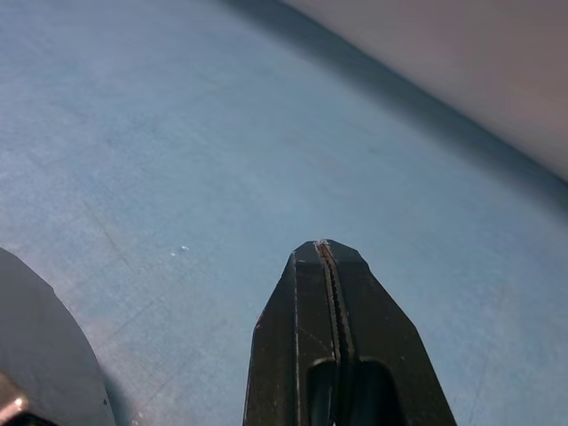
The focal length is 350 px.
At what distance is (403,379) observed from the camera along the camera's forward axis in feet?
0.189

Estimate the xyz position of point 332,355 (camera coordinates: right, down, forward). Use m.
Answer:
(0.009, 0.025, 0.061)

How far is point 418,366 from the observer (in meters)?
0.060

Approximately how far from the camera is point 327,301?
0.231ft

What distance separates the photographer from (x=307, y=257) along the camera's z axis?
82 mm

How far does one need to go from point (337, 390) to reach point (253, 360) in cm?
1.6

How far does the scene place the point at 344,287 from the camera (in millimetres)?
73

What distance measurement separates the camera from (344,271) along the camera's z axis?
77mm

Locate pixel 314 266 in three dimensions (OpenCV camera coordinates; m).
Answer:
(0.008, 0.012, 0.079)

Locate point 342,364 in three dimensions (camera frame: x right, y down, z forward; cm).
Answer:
(1.1, 2.6, 6.1)

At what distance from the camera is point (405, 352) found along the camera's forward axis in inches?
2.43

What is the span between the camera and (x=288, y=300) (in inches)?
2.82

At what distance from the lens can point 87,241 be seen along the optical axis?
0.212 meters
